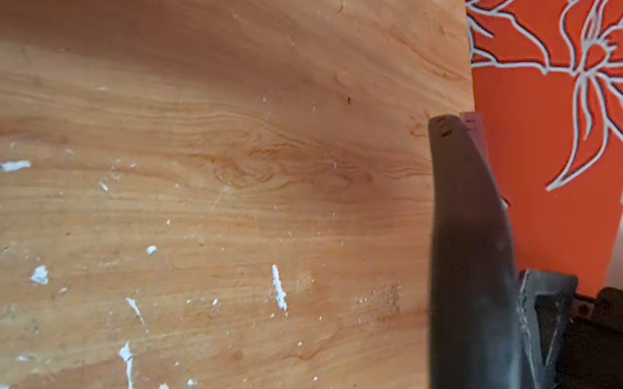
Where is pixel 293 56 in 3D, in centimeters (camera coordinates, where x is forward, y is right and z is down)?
(40.1, -0.8, -9.4)

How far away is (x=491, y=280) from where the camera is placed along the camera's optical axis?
0.199ft

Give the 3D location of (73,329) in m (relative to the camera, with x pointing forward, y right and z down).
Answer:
(0.268, -0.096, 0.053)

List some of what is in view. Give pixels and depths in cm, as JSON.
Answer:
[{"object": "phone", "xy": [473, 334], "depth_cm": 6.0}]

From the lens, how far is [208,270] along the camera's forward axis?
1.062ft

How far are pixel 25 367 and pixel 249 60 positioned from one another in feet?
0.646

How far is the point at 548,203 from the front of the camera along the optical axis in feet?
2.250

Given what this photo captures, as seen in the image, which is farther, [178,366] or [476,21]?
[476,21]

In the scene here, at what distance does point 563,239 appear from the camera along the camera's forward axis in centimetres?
67.1

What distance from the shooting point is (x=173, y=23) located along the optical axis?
1.064 feet

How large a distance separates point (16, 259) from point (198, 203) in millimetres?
91

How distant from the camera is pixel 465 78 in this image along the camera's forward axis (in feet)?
2.160

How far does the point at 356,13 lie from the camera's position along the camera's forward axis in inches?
18.55

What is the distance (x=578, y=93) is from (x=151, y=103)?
0.572 m

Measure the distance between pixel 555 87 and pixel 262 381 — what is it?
55.2cm

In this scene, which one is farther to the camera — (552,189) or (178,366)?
(552,189)

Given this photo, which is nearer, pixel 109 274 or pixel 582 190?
pixel 109 274

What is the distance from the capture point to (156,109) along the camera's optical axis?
1.016 feet
